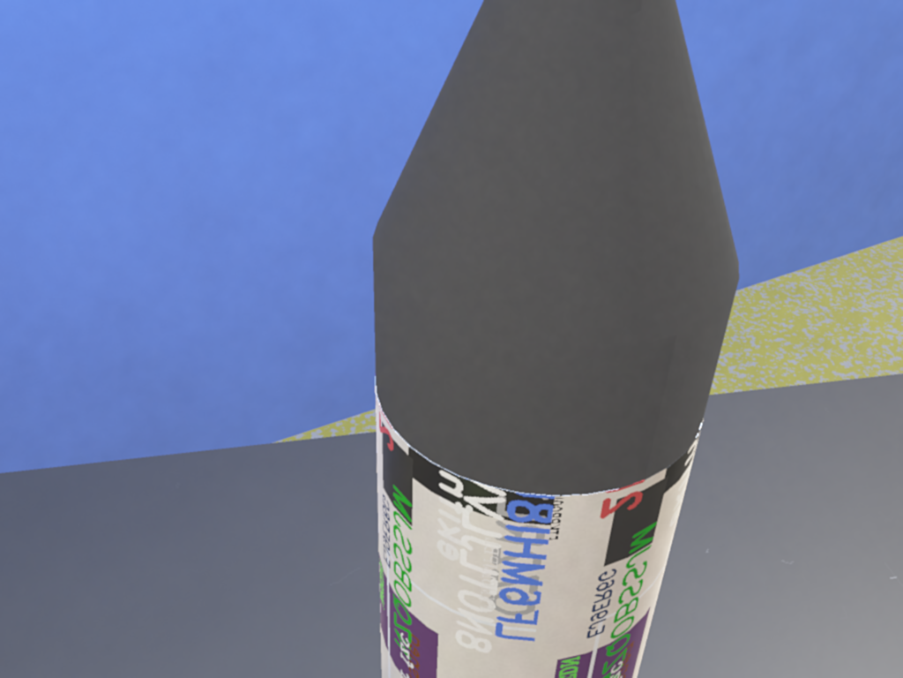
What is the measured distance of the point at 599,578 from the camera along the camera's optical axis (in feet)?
0.629

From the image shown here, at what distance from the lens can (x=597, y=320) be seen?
15.3 cm

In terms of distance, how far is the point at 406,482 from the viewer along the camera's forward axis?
19.2 centimetres

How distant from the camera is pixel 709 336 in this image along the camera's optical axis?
167 mm

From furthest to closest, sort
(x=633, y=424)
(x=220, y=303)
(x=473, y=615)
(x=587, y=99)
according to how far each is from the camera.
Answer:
1. (x=220, y=303)
2. (x=473, y=615)
3. (x=633, y=424)
4. (x=587, y=99)

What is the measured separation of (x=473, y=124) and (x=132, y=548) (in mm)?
267

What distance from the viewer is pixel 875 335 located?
49.7 cm

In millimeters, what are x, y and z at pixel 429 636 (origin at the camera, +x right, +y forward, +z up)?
(-5, 213, -72)

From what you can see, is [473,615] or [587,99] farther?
[473,615]

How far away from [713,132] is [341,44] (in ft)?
1.352

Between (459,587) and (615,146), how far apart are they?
10.4 centimetres

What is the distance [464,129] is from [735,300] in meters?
0.404

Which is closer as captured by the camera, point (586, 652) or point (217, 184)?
point (586, 652)

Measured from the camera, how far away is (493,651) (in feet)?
0.672

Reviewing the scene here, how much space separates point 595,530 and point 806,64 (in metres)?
0.828

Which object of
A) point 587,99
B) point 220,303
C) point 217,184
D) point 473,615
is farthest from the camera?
point 220,303

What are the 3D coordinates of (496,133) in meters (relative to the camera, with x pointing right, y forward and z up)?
(0.008, 0.150, 0.035)

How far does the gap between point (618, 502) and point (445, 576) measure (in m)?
0.044

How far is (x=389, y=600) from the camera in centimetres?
22.6

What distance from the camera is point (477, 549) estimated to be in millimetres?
187

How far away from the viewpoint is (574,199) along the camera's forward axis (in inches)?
5.83

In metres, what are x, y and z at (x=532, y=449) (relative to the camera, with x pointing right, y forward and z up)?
(0.015, 0.168, -0.021)

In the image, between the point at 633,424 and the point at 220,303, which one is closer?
the point at 633,424
